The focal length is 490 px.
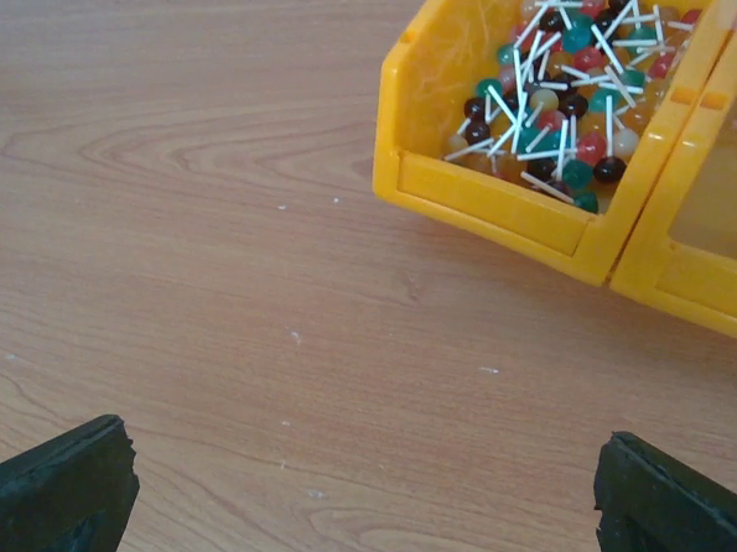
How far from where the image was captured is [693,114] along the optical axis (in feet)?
0.526

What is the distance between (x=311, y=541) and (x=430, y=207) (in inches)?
6.53

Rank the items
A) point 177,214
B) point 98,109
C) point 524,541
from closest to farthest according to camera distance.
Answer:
1. point 524,541
2. point 177,214
3. point 98,109

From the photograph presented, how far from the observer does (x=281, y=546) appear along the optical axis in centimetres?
22.6

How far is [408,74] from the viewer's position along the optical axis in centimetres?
21.9

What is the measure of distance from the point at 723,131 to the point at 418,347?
0.184 meters

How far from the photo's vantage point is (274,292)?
0.278m

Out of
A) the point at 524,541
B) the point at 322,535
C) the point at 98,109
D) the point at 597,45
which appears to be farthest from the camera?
the point at 98,109

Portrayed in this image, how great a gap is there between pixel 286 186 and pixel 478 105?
124mm

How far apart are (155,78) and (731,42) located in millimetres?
376

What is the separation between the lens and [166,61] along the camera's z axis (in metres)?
0.390

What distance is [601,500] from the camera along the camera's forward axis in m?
0.090

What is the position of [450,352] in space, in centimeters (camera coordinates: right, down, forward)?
(4.0, 3.7, 23.6)

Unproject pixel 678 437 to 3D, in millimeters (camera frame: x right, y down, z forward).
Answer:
(126, 66, 196)

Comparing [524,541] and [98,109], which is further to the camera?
[98,109]

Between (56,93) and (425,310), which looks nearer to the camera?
(425,310)

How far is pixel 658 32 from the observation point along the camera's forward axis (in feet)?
0.789

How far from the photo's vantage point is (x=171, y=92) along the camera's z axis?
1.225 ft

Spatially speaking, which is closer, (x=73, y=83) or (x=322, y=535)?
(x=322, y=535)

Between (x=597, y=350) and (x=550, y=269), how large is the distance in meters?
0.044

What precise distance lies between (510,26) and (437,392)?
20.7cm

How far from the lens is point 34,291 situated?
33.7 centimetres

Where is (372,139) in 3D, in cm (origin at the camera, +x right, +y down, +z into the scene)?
(0.2, -8.4, 29.9)
